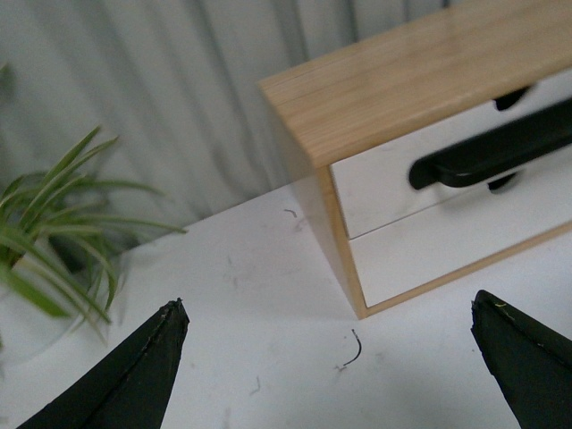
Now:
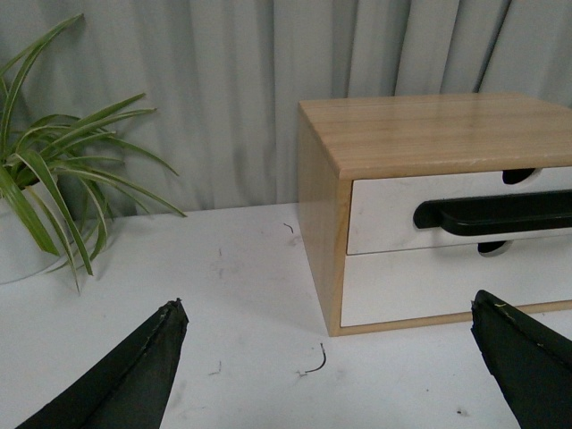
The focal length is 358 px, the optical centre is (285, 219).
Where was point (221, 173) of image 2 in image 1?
[206, 179]
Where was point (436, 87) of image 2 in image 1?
[400, 15]
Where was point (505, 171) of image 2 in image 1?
[496, 99]
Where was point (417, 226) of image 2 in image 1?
[415, 188]
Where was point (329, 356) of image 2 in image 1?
[363, 341]
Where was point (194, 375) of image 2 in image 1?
[235, 399]
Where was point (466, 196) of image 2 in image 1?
[459, 139]
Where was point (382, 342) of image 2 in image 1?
[415, 310]
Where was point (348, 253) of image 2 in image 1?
[350, 237]
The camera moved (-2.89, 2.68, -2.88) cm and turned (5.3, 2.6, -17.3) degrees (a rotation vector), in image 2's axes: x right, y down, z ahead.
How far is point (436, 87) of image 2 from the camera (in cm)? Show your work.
Same point in image 1: (400, 15)
Lens distortion: small
Corrected for the turn = (400, 15) rotated by (-5.3, -2.6, 17.3) degrees = (425, 97)
Shift in x = 425 - 436 = -11 px
Pixels from centre = 425 - 285 = 140 px
Depth = (focal length * move right - pixels from centre * move ahead) / shift = (358 * (-2.89) - 140 * (-2.88)) / (-11) = (-1034.62 - (-403.2)) / (-11) = -631.42 / (-11) = 57.4 cm
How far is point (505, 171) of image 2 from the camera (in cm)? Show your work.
Same point in image 1: (496, 99)
Lens distortion: small
Corrected for the turn = (496, 99) rotated by (-5.3, -2.6, 17.3) degrees = (491, 199)
Shift in y = 199 - 171 = 28 px
Pixels from centre = 199 - 219 = -20 px
Depth = (focal length * move down - pixels from centre * move ahead) / shift = (358 * 2.68 - (-20) * (-2.88)) / 28 = (959.44 - 57.6) / 28 = 901.84 / 28 = 32.2 cm
